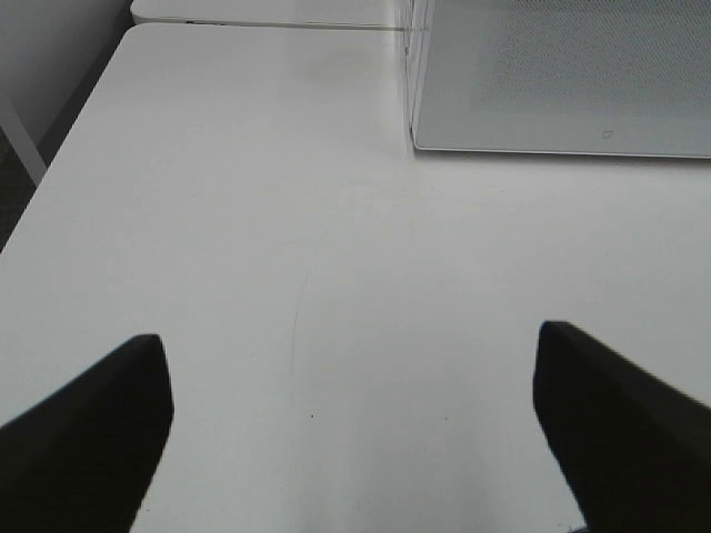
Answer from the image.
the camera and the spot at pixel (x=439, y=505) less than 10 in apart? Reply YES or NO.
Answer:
NO
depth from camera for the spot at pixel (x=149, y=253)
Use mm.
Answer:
around 465 mm
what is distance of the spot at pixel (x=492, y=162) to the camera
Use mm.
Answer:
around 546 mm
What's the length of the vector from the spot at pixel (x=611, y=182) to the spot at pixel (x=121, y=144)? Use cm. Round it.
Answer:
around 48 cm
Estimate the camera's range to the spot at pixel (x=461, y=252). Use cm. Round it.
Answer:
around 47 cm
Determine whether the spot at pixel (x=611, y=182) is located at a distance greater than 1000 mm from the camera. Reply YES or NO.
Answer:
NO
